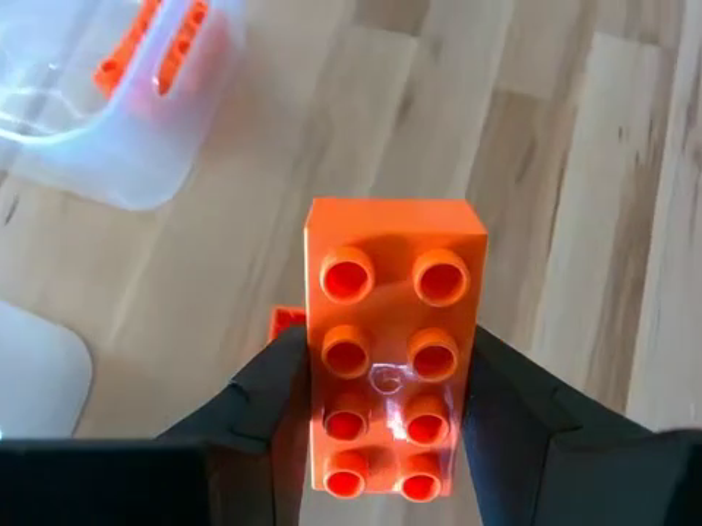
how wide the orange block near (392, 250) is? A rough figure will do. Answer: 1 inch.
